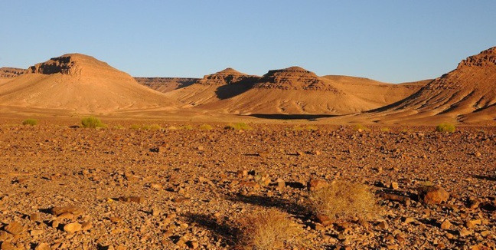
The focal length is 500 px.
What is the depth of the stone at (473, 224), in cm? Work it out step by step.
Edge pixels: (464, 224), (481, 223)
True size ≈ 27.4 cm
Size in pixels = √((481 - 464)² + (224 - 223)²) = 17 px
Depth = focal length · true size / size in pixels = 500 · 27.4 / 17 = 805.9 cm
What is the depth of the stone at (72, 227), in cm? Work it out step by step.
Edge pixels: (63, 229), (82, 225)
True size ≈ 27.2 cm
Size in pixels = √((82 - 63)² + (229 - 225)²) = 19 px
Depth = focal length · true size / size in pixels = 500 · 27.2 / 19 = 715.8 cm
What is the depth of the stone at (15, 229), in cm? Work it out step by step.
Edge pixels: (4, 228), (24, 228)
True size ≈ 28.8 cm
Size in pixels = 24 - 4 = 20 px
Depth = focal length · true size / size in pixels = 500 · 28.8 / 20 = 720.0 cm
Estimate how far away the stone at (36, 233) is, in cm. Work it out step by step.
Edge pixels: (30, 233), (44, 231)
True size ≈ 19.7 cm
Size in pixels = √((44 - 30)² + (233 - 231)²) = 14 px
Depth = focal length · true size / size in pixels = 500 · 19.7 / 14 = 703.6 cm
